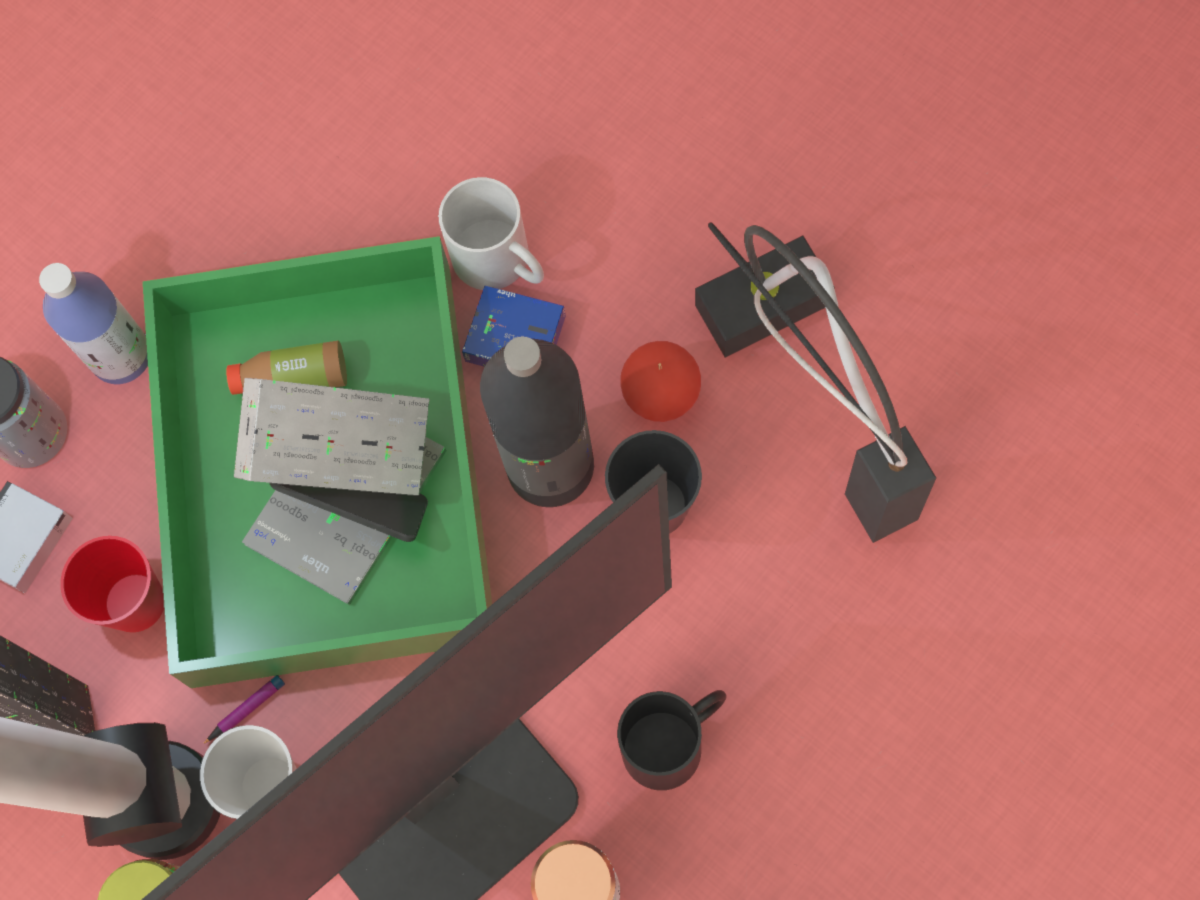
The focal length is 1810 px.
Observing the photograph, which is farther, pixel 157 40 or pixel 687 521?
pixel 157 40

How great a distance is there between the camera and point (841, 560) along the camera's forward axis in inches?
69.04

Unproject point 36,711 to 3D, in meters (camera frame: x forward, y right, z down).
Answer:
(1.582, -0.494, 0.229)

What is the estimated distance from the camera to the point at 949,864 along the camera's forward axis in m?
1.661

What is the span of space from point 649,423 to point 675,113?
1.140ft

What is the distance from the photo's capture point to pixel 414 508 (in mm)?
1764

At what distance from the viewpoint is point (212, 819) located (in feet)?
5.524

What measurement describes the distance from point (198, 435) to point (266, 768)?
1.138ft

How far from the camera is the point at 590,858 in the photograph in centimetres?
157.1

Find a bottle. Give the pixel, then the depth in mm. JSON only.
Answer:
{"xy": [93, 324], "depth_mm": 1716}

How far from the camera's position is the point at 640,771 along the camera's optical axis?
160.1 centimetres

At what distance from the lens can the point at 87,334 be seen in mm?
1722

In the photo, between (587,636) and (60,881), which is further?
(60,881)

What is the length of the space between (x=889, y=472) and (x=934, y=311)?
0.268m

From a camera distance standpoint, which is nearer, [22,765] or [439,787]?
[22,765]

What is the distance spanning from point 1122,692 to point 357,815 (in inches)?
28.99

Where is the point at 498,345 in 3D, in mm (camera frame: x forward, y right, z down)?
(1809, -102, -105)

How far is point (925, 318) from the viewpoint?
5.992 feet
